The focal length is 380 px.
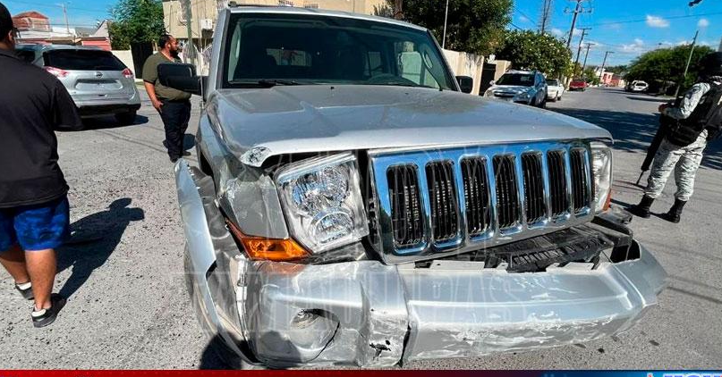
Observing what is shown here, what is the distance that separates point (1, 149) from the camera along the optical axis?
6.63 feet

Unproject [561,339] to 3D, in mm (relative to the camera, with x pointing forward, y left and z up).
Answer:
(1548, -822, -618)

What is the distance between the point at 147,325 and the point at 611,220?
2.71 metres

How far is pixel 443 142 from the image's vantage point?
5.04 ft

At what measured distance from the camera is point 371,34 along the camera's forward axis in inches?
127

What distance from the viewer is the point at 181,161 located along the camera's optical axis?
9.43 feet

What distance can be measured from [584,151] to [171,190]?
4463 millimetres

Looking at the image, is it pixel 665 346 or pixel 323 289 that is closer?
pixel 323 289

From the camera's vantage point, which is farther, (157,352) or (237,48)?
(237,48)

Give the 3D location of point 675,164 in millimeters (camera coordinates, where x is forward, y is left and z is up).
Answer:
(4094, -3424, 258)

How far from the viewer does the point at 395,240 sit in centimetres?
150

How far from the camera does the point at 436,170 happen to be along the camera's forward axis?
5.09ft

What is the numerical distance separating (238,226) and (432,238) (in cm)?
78

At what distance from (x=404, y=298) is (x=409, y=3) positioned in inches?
835

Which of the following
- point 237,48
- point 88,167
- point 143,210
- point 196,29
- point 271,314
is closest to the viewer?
point 271,314

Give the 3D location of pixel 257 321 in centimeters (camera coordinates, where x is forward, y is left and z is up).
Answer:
(137, 37, -47)

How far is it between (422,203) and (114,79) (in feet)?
27.8

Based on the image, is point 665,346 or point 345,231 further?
point 665,346

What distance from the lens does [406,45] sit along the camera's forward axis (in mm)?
3352

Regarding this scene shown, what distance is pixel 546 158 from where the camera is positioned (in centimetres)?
176

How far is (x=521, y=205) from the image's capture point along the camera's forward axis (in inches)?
66.9

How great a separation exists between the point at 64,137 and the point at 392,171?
7812 mm

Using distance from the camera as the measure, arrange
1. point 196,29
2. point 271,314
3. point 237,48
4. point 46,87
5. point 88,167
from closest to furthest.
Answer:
point 271,314, point 46,87, point 237,48, point 88,167, point 196,29
